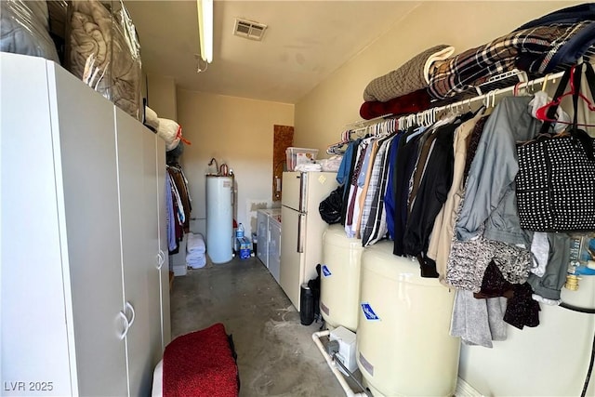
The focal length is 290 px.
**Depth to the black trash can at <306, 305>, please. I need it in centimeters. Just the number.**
292.1

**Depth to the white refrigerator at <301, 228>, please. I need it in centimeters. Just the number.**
296.0

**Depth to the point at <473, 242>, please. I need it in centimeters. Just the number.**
161.1

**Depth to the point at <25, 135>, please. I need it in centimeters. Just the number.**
100.2

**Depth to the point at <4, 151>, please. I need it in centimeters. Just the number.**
99.6

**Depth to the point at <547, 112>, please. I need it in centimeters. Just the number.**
148.8

